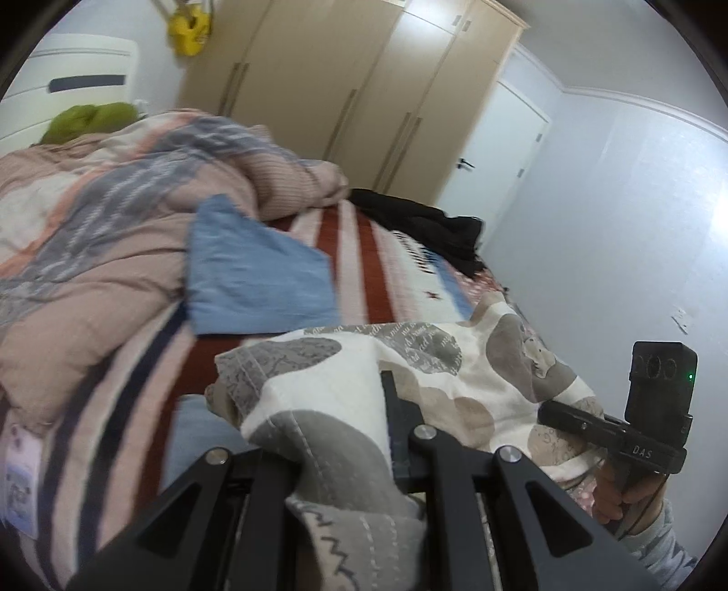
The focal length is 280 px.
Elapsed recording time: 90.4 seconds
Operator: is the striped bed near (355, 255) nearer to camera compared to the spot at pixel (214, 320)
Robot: nope
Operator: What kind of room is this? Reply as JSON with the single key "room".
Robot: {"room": "bedroom"}
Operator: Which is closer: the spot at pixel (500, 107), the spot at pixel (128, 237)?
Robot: the spot at pixel (128, 237)
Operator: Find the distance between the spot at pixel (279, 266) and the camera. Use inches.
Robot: 20 inches
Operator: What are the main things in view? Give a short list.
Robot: Bed, quilt, patterned cloth, blue folded fabric, black cloth, wardrobe, door, gripper, hand
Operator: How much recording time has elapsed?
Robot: The elapsed recording time is 90.4 seconds.
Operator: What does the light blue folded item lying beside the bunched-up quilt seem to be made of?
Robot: Fabric
